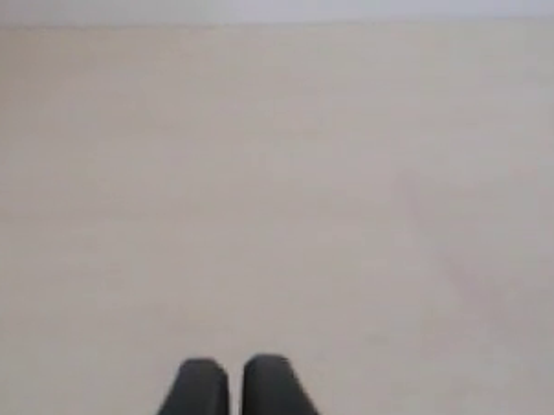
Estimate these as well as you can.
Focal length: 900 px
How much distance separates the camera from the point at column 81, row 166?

537mm

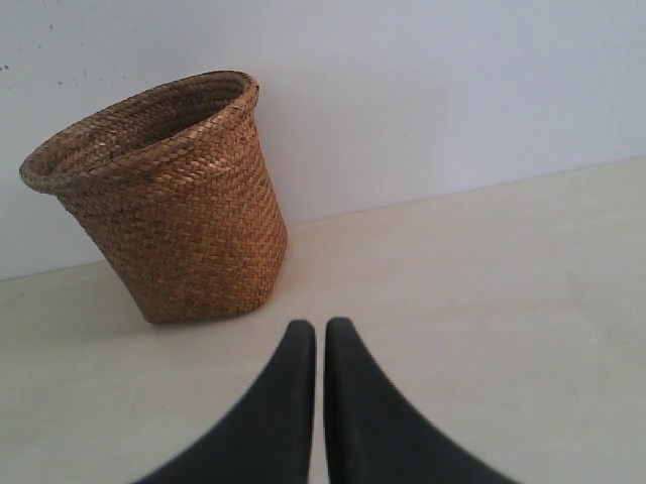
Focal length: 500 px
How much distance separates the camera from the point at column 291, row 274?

659mm

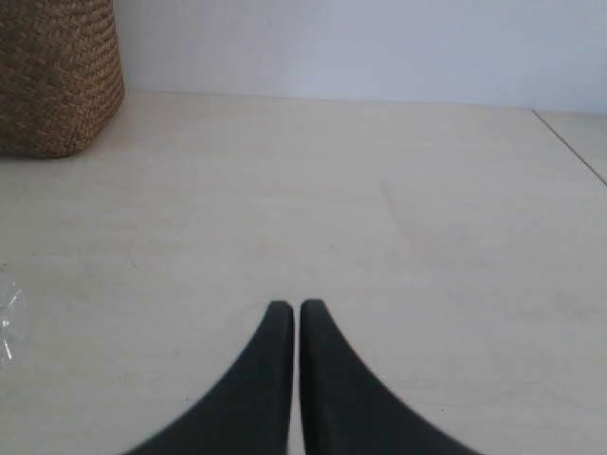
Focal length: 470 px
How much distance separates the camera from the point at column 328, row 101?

696mm

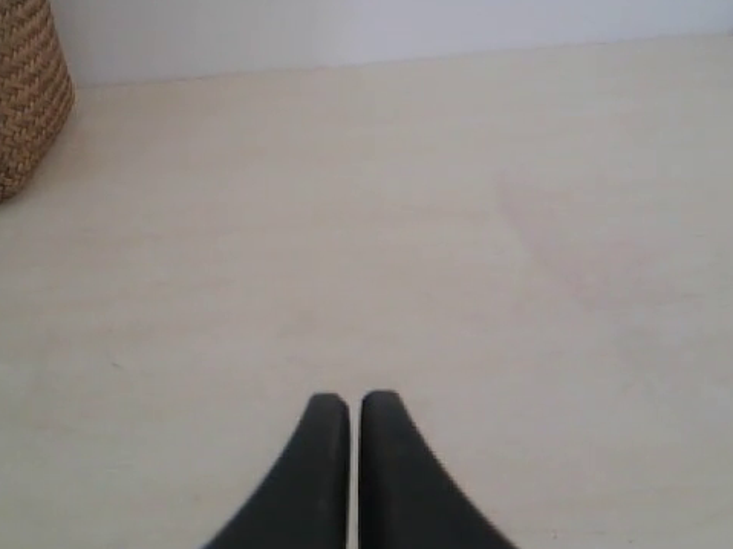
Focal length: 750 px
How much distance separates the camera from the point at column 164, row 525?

315mm

